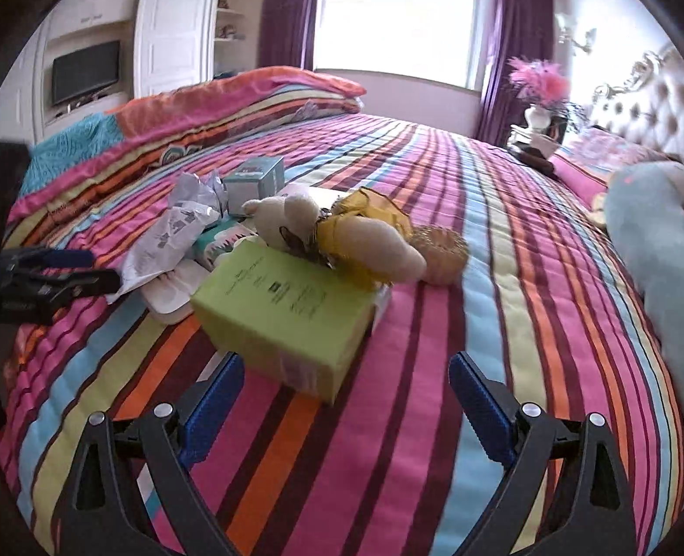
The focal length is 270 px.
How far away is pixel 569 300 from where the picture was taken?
0.724ft

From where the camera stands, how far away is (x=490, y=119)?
1.799 m

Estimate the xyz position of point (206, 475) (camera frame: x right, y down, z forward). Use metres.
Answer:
(-0.072, 0.103, 0.099)

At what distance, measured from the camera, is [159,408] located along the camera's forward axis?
63mm

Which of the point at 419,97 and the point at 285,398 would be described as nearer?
the point at 285,398

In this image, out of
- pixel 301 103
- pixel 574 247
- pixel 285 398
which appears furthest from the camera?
pixel 301 103

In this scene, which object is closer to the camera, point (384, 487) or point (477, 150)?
point (384, 487)

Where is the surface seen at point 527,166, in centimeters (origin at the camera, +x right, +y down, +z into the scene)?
(73.2, -44.7, 81.1)

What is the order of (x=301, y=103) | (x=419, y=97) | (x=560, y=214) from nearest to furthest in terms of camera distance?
(x=560, y=214) → (x=301, y=103) → (x=419, y=97)

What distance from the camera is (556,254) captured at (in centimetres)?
29.0

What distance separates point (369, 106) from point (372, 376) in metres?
2.789

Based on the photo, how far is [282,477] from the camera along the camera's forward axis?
0.344 feet

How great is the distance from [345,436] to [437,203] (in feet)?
1.062

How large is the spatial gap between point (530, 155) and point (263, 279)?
1.162 meters

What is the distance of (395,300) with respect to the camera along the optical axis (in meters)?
0.204

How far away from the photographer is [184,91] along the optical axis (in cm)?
50.8

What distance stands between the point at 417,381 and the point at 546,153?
60.28 inches

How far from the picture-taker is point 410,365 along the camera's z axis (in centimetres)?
16.0

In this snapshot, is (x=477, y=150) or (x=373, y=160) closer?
(x=373, y=160)

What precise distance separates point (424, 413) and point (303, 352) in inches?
3.20

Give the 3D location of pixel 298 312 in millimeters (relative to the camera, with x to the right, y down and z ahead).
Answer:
(-21, 16, 127)

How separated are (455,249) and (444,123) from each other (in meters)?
2.563

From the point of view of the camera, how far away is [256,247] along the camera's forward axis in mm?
160
